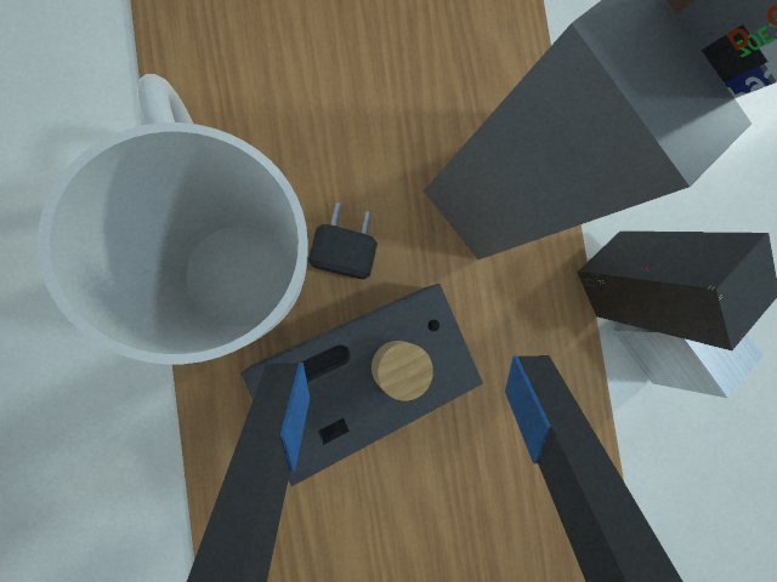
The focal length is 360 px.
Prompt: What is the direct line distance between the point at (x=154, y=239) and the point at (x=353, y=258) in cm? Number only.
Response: 9.8

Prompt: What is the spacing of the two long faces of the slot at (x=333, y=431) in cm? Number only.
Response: 0.8

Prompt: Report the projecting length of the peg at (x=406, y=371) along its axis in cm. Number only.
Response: 2.0

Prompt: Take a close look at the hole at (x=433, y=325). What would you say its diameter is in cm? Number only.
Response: 0.7

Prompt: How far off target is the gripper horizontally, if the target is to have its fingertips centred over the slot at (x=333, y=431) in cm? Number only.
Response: 4.5

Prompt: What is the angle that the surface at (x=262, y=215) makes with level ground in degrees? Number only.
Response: 85

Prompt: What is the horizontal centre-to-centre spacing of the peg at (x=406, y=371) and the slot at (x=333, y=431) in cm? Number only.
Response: 4.8

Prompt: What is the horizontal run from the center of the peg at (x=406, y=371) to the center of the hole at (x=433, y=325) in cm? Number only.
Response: 3.1

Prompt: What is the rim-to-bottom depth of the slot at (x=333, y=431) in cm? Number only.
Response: 1.2

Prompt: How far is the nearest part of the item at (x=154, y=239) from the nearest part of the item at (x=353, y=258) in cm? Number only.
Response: 0.6

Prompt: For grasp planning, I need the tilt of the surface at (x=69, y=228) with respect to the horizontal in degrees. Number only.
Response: 90

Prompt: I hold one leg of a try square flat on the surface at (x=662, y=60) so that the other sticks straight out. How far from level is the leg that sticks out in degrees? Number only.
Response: 90

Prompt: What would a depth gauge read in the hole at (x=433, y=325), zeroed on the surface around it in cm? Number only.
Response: 1.4

